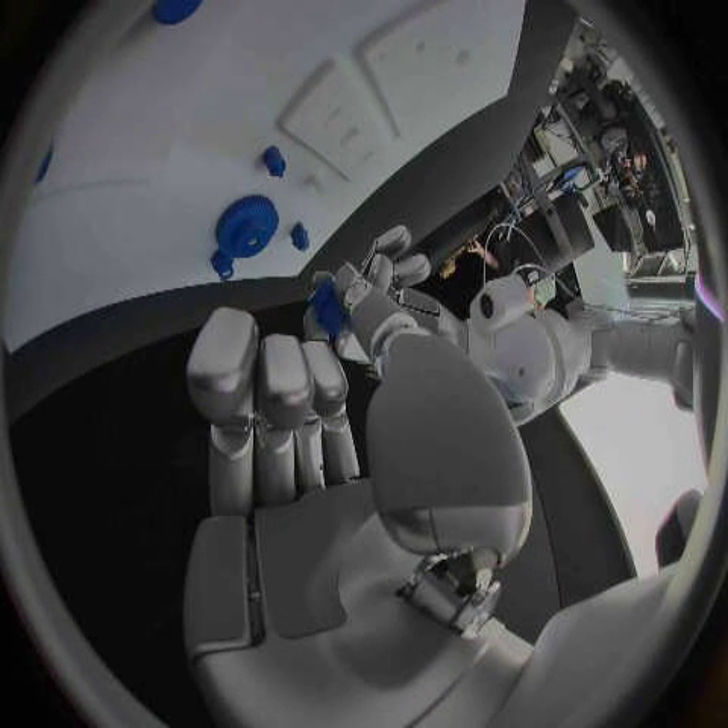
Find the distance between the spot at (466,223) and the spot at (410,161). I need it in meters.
1.232 meters
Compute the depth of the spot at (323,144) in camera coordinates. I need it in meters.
0.126 meters
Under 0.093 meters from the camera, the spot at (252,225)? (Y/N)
N
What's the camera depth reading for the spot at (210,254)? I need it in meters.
0.154 meters
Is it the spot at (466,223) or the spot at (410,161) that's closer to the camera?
the spot at (410,161)
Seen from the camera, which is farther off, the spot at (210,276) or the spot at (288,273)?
the spot at (288,273)
